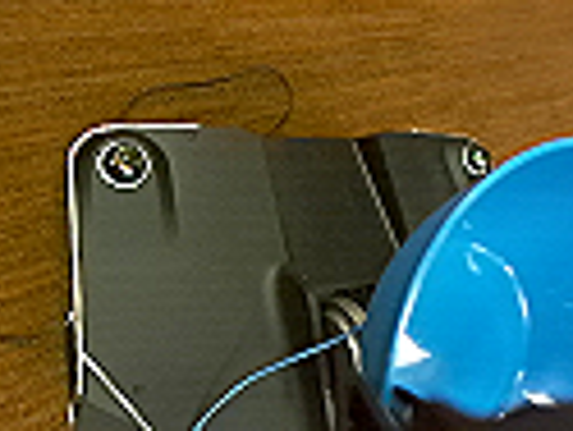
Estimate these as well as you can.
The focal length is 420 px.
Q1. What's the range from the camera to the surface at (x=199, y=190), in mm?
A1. 498 mm.

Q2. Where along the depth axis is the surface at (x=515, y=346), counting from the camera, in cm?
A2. 19.3 cm.

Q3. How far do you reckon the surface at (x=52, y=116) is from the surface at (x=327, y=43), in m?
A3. 0.539 m.

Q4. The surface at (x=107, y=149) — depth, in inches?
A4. 18.4 in.

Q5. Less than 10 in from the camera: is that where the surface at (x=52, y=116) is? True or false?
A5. False.

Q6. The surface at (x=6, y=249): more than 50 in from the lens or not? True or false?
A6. False.

